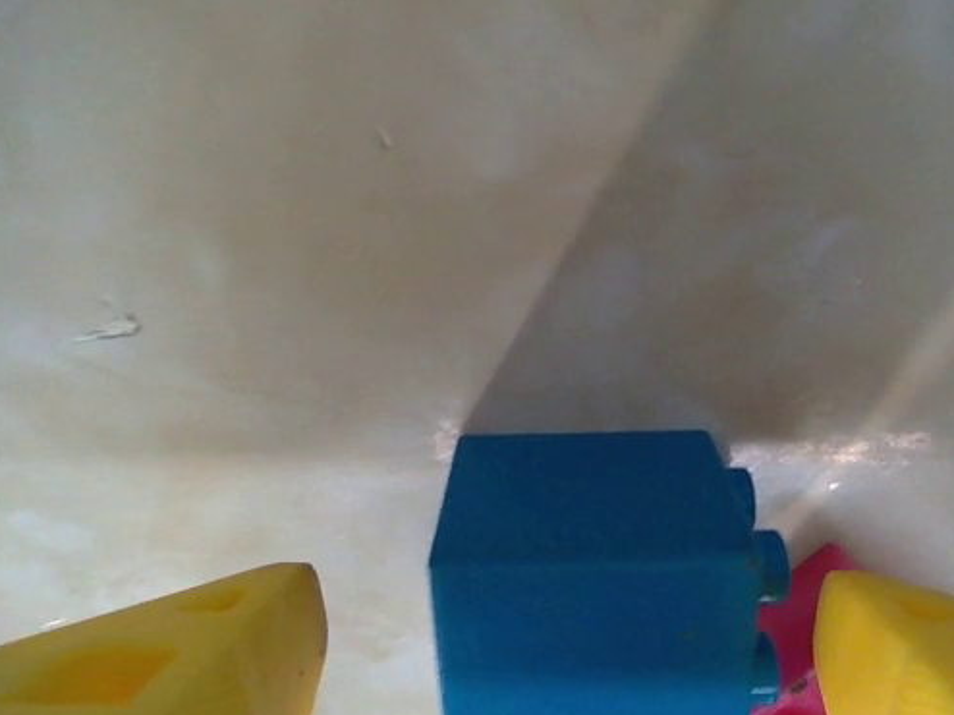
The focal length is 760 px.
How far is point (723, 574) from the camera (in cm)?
8.7
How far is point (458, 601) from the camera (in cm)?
8.7
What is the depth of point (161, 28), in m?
0.096
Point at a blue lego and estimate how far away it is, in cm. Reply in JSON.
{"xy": [603, 572], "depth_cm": 8.6}
